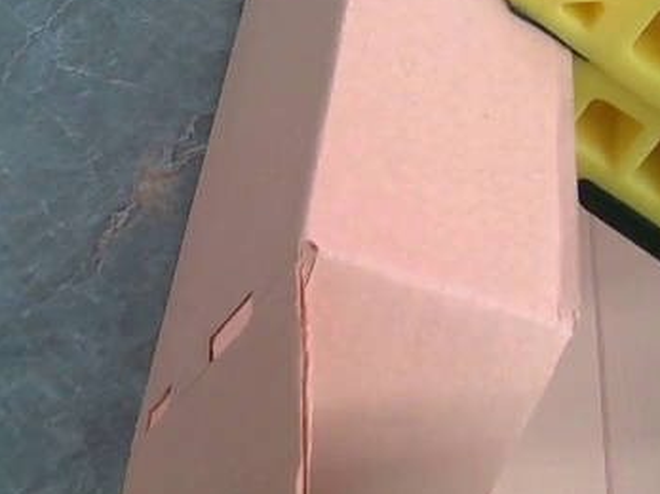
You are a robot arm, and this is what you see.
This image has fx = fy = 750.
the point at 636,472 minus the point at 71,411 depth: 62 mm
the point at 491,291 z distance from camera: 97 mm
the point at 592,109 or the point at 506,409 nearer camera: the point at 506,409
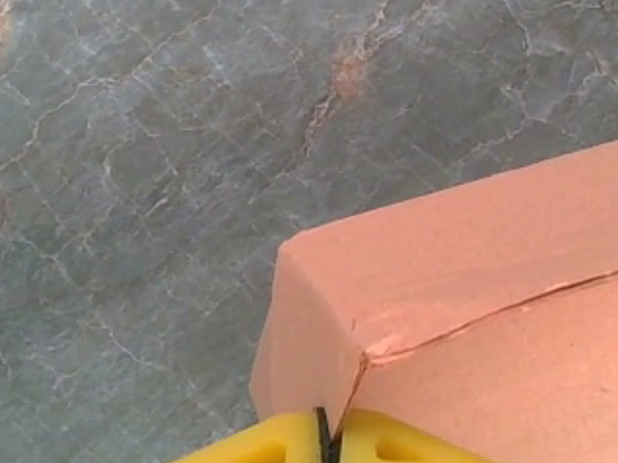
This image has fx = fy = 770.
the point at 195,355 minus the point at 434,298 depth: 120 mm
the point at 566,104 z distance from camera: 245 mm
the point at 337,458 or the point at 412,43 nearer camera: the point at 337,458
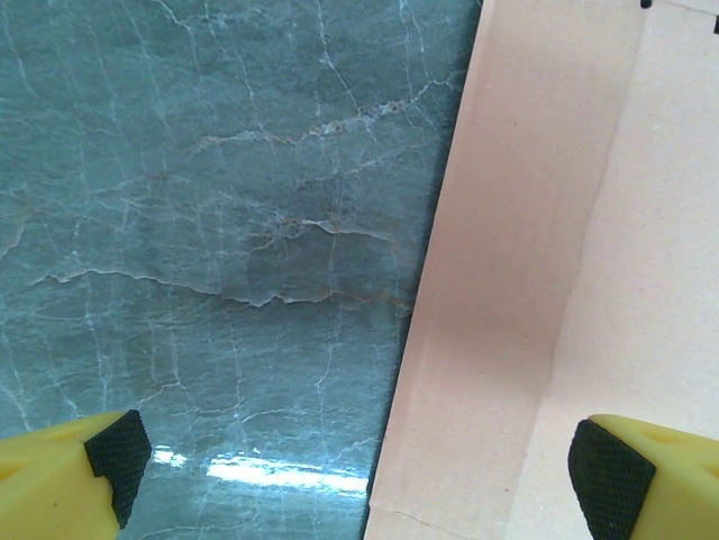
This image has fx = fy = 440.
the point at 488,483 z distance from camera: 135 mm
